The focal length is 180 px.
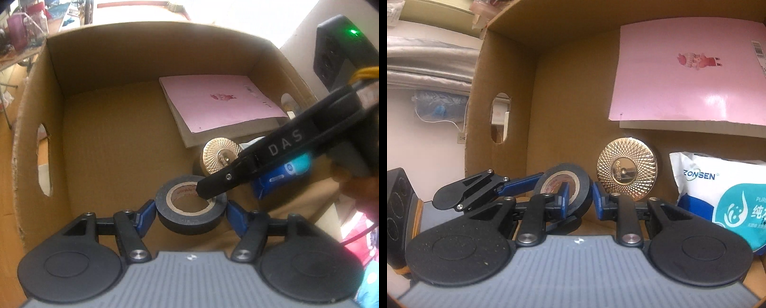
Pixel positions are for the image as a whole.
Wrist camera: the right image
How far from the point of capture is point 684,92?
0.126m

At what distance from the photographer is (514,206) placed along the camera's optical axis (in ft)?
0.279

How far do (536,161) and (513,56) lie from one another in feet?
0.588

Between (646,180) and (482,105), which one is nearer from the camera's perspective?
(646,180)

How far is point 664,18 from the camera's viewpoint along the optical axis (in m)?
0.150

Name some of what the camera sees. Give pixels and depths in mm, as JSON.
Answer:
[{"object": "round gold disc", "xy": [626, 169], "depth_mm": 145}]

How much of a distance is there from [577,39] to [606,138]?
161mm

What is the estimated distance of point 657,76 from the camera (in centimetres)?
14.6

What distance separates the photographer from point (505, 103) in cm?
25.9

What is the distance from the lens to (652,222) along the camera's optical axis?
7.7 centimetres

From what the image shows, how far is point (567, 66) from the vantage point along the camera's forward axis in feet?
0.805

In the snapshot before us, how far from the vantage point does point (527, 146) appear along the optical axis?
0.977 feet

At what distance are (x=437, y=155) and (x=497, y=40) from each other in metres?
1.322

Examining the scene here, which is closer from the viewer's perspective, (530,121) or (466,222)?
(466,222)

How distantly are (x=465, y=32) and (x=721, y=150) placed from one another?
1454 millimetres

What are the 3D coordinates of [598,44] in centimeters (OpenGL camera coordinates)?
(2.6, 14.3, -21.4)

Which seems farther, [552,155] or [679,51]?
[552,155]

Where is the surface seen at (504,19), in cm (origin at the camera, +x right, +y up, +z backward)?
(-10.8, 18.4, -18.6)
